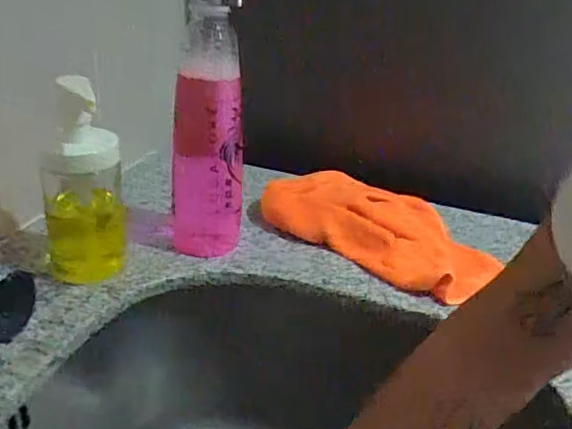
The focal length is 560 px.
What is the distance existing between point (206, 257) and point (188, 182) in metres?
0.071

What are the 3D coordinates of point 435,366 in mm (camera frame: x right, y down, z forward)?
(95, 97, 359)

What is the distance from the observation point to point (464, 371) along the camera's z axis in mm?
347

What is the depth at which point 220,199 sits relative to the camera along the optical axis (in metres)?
0.487

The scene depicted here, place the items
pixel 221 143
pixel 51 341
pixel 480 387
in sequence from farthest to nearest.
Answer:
pixel 221 143 → pixel 51 341 → pixel 480 387

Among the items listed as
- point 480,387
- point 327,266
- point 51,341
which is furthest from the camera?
point 327,266

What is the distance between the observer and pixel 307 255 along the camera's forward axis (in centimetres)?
52.4

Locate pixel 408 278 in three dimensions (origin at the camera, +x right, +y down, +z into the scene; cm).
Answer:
(10.6, 5.5, 48.9)

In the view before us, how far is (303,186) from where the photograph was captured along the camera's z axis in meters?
0.596

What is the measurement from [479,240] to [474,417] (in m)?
0.269

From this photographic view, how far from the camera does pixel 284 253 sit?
0.528m

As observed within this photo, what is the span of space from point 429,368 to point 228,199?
221mm

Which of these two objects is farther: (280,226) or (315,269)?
(280,226)

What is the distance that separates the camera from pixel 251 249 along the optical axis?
52.9 cm

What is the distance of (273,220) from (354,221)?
0.271 ft

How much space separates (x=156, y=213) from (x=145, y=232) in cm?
4.2

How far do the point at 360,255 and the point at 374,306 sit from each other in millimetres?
57

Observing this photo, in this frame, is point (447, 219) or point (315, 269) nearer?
point (315, 269)

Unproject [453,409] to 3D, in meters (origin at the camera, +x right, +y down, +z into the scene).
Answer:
(0.103, 0.121, 0.348)

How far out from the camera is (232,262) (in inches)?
19.68

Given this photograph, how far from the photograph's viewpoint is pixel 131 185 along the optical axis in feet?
2.059

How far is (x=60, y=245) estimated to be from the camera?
1.540 feet

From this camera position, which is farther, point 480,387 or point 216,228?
point 216,228
